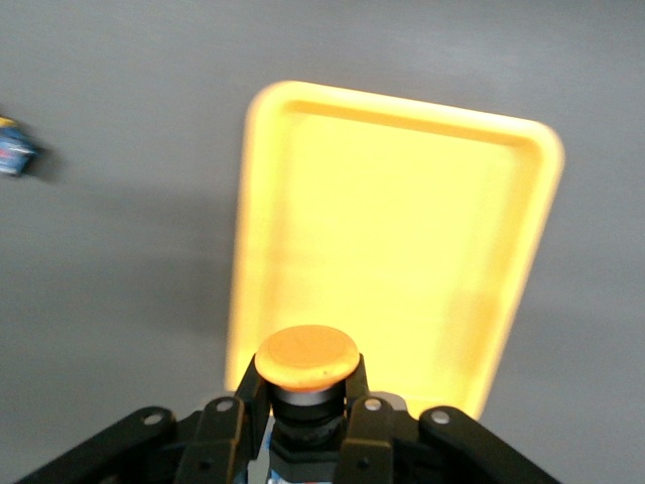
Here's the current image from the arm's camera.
<question>In the robot's view, is the yellow button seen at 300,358 narrower than 6 centimetres?</question>
<answer>Yes.</answer>
<question>Moving the yellow tray seen at 393,212 so it sits at the yellow button: farther from the camera, or closer to the camera?</question>
<answer>Closer.</answer>
<question>Looking from the yellow button in the image, is the yellow tray seen at 393,212 up or down?</question>
<answer>Up.</answer>
